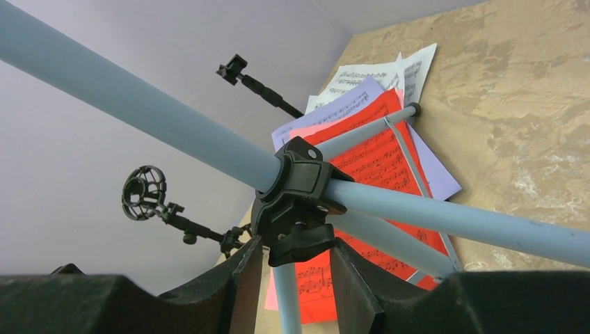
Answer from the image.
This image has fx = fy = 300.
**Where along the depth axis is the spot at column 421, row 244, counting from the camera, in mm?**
Close to 206 mm.

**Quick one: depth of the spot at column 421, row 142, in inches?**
The depth is 14.3 in.

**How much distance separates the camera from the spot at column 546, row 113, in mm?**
It's 285 mm away.

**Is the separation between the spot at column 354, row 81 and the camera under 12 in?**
no

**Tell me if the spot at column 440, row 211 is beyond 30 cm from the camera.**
no

